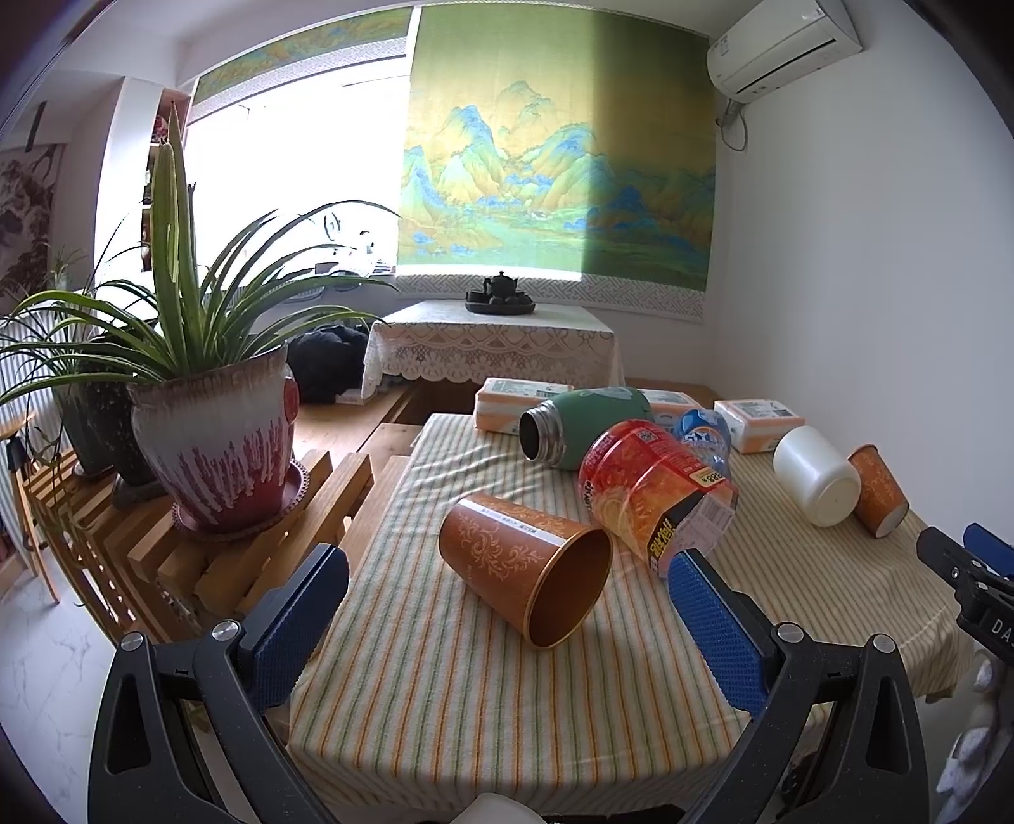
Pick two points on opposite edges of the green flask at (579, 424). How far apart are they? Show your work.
Real size: about 13.4 cm
Opposite edges: (524, 456), (639, 391)
Size in the image = sqrt((639 - 524)^2 + (456 - 391)^2) = 132 px
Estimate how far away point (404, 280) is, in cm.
165.7
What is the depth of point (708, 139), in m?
1.285
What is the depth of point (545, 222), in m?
1.548
